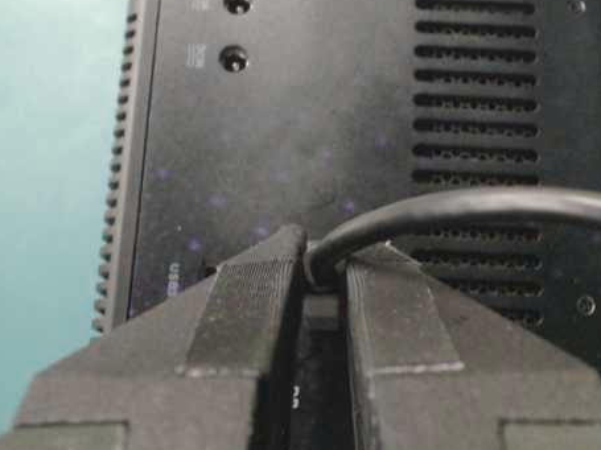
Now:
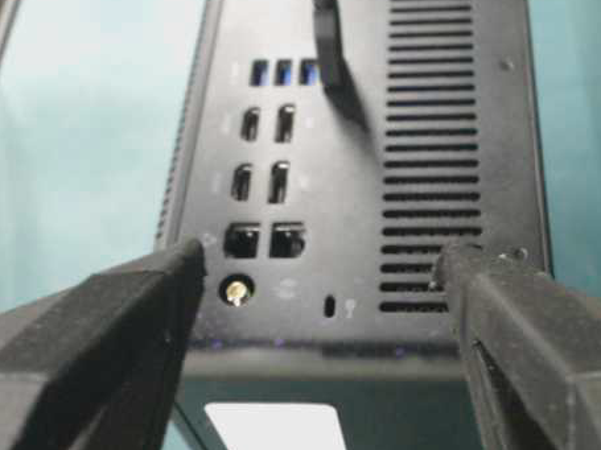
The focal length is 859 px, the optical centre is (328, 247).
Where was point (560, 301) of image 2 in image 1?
on the gripper
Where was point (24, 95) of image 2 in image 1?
out of view
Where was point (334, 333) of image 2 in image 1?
out of view
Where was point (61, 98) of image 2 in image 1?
out of view
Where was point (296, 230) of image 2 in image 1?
out of view
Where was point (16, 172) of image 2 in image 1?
out of view
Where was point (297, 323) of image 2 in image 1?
out of view
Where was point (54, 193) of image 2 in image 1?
out of view
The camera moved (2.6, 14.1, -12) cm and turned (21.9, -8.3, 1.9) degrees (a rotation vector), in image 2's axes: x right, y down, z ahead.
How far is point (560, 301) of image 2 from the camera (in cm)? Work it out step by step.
Match in image 1: it moves with the camera, so can't triangulate
Depth by eye ≈ 11.5 cm
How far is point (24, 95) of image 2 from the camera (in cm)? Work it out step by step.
Match in image 1: out of view, so can't triangulate
Depth by eye ≈ 56.4 cm
